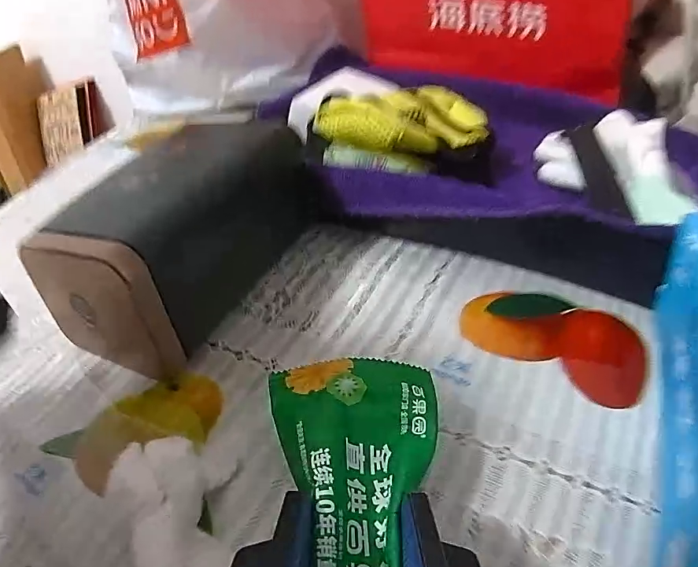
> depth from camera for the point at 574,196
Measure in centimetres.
27 centimeters.
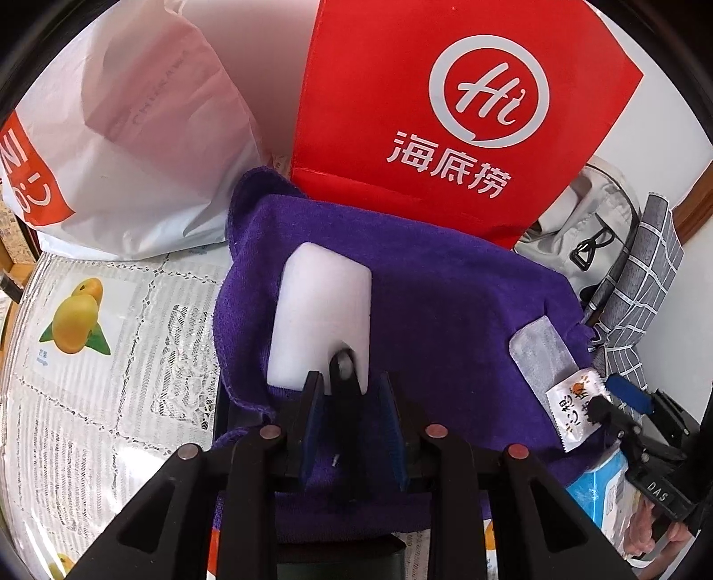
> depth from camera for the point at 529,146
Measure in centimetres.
14 centimeters.
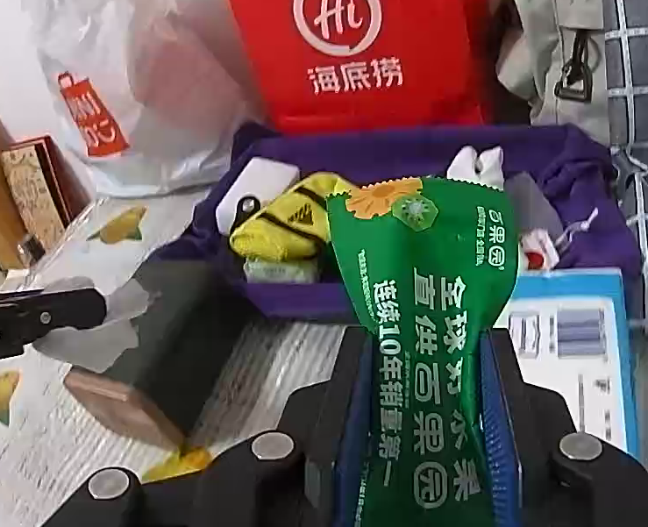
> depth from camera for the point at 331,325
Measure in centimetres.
39 centimeters.
